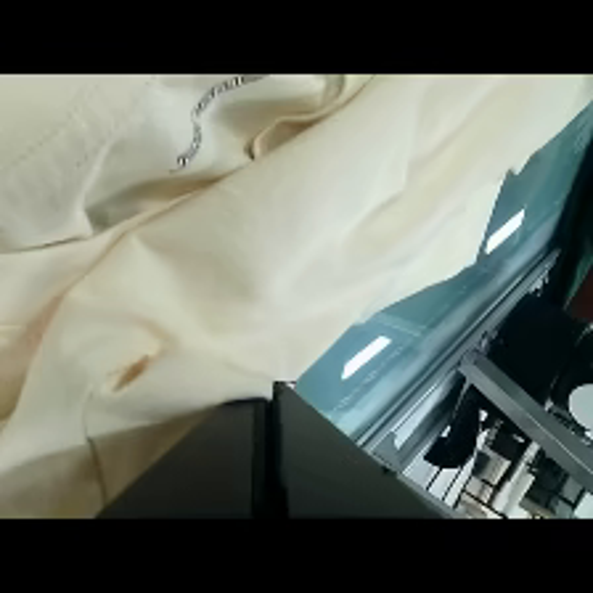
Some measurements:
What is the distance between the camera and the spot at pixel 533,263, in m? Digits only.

0.705

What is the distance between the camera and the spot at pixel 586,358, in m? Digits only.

0.619

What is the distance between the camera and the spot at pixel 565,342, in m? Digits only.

0.635

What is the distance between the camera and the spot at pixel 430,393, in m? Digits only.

0.589

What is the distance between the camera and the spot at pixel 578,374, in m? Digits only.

0.617

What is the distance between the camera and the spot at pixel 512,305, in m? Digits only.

0.670

